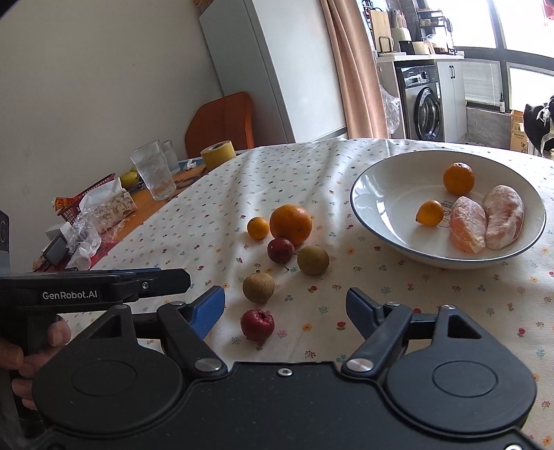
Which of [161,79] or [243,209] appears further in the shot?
[161,79]

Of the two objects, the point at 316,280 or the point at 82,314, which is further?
the point at 82,314

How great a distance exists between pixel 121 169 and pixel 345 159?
1191 millimetres

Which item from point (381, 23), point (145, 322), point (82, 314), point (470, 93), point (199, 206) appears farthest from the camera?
point (470, 93)

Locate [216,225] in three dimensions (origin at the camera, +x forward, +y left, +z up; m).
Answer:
(0.348, 0.093, 0.005)

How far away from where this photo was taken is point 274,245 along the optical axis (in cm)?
24.1

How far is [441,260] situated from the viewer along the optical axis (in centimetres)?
14.6

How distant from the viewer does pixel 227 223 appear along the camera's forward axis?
0.343m

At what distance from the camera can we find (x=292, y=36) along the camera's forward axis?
0.855 meters

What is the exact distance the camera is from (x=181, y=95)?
117.6cm

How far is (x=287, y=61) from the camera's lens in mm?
889

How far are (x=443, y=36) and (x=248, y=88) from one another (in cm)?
215.2

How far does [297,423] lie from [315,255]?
181 mm

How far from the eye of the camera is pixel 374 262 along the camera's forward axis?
0.216 metres

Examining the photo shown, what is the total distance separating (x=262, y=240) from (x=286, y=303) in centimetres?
10.0

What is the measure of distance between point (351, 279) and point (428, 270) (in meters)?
0.067

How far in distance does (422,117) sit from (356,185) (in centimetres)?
165.2

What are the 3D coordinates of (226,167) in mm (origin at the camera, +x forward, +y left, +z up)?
(535, 126, 131)

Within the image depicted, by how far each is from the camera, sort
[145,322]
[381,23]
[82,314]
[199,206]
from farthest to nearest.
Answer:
1. [381,23]
2. [199,206]
3. [82,314]
4. [145,322]

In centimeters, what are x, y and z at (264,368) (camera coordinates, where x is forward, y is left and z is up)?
(5.6, 0.5, -3.4)

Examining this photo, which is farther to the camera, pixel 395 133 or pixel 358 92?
pixel 395 133

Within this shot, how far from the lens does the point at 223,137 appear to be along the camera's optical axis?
3.876ft

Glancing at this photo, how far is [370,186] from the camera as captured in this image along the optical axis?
0.887 feet
